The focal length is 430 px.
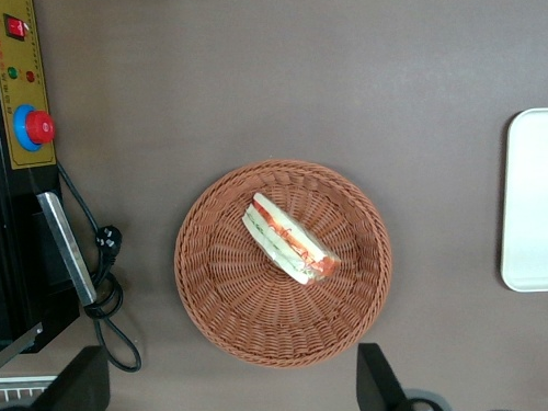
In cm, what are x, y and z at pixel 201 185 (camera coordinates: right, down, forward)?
(-10.5, -2.8, 62.0)

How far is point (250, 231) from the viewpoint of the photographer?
563 mm

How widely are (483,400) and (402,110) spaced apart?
0.47 metres

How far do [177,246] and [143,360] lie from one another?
0.734 feet

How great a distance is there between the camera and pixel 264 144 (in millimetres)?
605

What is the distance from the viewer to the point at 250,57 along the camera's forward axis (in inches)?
23.08

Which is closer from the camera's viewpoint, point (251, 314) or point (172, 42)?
point (172, 42)

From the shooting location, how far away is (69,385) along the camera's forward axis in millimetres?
119

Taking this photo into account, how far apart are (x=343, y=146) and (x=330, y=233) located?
126 mm

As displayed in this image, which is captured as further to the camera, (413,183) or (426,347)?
(426,347)

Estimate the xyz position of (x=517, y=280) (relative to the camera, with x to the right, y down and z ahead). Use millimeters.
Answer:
(366, 112, 621)

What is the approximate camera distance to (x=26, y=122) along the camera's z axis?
0.52 m

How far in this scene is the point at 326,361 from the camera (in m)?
0.66

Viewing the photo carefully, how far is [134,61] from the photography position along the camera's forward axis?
59.4 cm

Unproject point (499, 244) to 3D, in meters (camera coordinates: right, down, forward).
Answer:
(0.334, 0.058, 0.616)

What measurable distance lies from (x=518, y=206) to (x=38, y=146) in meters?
0.66

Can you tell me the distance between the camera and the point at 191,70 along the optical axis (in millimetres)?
593

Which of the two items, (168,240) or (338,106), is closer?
(338,106)

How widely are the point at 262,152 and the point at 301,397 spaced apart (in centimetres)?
39.0

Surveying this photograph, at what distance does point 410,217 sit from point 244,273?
25.6 centimetres

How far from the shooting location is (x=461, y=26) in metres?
0.57
